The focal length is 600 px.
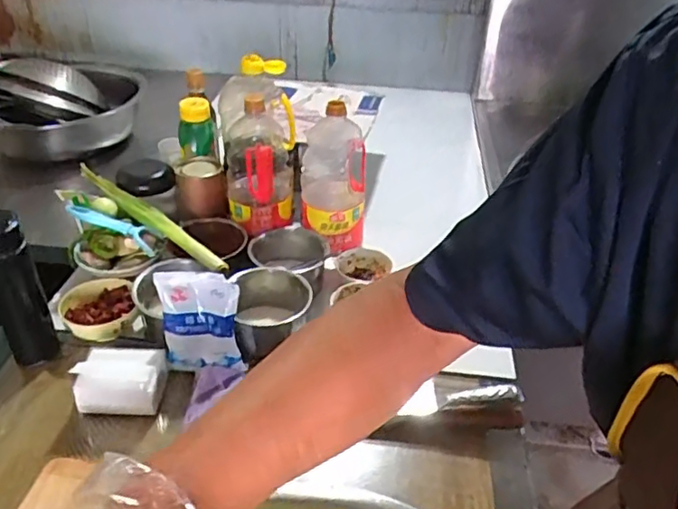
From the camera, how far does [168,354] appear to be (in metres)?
0.828

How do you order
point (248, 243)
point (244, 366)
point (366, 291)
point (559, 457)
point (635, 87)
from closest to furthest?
point (635, 87) → point (366, 291) → point (244, 366) → point (248, 243) → point (559, 457)

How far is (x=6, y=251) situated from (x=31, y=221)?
1.386ft

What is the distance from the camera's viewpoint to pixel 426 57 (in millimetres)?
1633

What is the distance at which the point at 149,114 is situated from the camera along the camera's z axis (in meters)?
1.358

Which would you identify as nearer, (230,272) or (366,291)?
(366,291)

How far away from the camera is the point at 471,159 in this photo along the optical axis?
6.040ft

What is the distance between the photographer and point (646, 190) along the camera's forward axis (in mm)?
273

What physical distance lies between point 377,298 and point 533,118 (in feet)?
4.608

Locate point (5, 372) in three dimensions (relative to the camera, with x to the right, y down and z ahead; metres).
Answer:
(-0.465, 0.165, 0.832)

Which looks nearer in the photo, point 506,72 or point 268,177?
point 268,177

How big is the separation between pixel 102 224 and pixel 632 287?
813mm

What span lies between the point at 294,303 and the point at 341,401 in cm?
57.2

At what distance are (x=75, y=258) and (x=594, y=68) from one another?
4.457 ft

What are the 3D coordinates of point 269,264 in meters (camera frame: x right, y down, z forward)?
(-0.118, 0.017, 1.022)

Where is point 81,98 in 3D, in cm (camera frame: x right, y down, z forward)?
(-53.8, -32.7, 125.0)

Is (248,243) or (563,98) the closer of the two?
(248,243)

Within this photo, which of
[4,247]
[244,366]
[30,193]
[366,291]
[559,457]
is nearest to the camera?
[366,291]

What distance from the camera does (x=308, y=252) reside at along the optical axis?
1045 millimetres

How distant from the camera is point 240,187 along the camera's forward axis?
100.4cm

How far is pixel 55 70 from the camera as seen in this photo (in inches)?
50.17

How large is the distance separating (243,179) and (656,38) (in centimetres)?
79.6

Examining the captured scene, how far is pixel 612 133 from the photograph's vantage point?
0.283m
